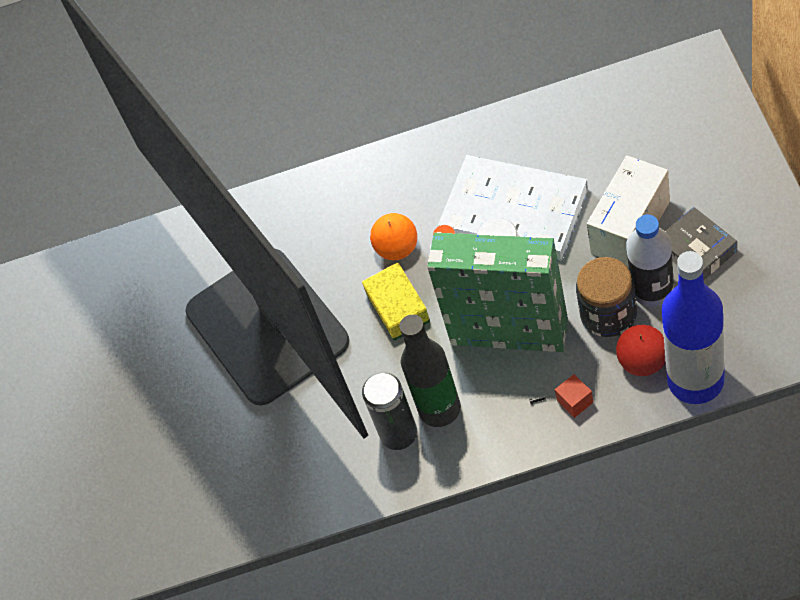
the point at (75, 36) depth estimate	3.73 meters
measured distance the block located at (574, 395) to the jar located at (606, 297)	0.14 meters
3D distance between the bottle located at (650, 261) and the point at (75, 36)	1.91 meters
the block located at (574, 395) z distance from camera	2.24 meters
depth to the bottle located at (650, 261)	2.23 meters
distance camera to the jar located at (606, 297)	2.24 meters
depth reading for the point at (415, 400)	2.24 meters
the point at (265, 227) z-depth	2.51 meters
